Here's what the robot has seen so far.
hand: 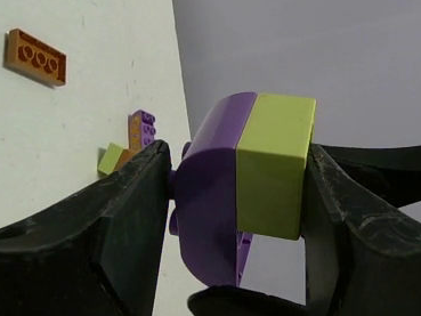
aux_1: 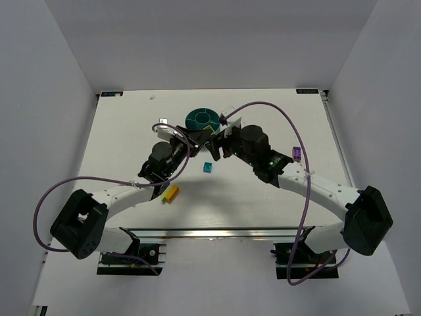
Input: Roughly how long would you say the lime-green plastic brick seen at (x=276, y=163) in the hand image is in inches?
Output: approx. 1.7 in
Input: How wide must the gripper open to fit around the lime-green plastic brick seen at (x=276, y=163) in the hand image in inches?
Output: approx. 0.7 in
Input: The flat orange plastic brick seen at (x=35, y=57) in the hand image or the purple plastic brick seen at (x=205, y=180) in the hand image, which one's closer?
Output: the purple plastic brick
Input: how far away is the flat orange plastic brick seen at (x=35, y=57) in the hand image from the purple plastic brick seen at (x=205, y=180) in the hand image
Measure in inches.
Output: approx. 13.1 in
